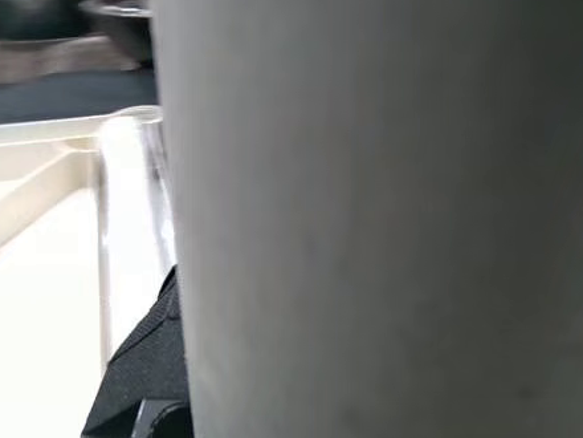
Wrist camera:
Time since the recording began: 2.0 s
Give an estimate of the distance between pixel <407, 44> and the spot near <395, 175>. I need it in centimetres.

Approx. 1 cm.

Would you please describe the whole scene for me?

A smooth grey surface very close to the camera blocks most of the view. To its left there is a brightly lit, overexposed white or cream area with a shiny, rounded upright edge. A dark textured item sits at the bottom left, and blurry dark shapes are visible at the top left.

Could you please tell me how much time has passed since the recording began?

2.0 seconds have passed since the recording began.

Give me the range from the camera to pixel <223, 363>. I need it in centimetres.

Approx. 6 cm.

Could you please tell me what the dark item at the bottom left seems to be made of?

It seems to be made partly of a black woven fabric.

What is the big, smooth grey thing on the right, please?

It is a plain grey surface seen very close up, but I can't tell what object it belongs to.

Camera-wise, the spot near <395, 175> or pixel <29, 218>, which is closer?

The spot near <395, 175>.

